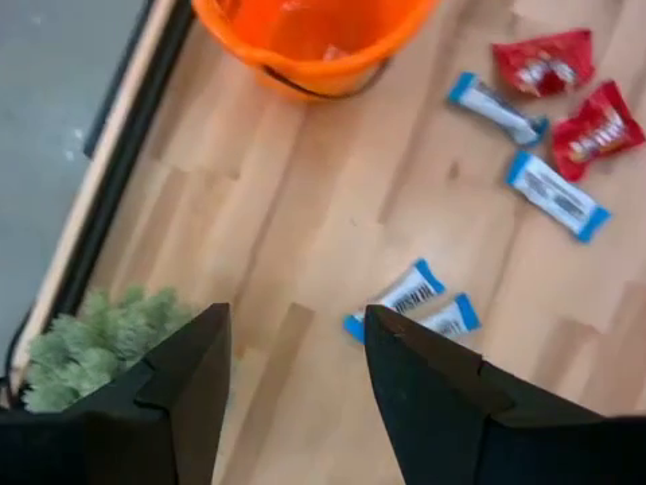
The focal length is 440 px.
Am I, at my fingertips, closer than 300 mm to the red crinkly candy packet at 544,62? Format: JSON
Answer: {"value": false}
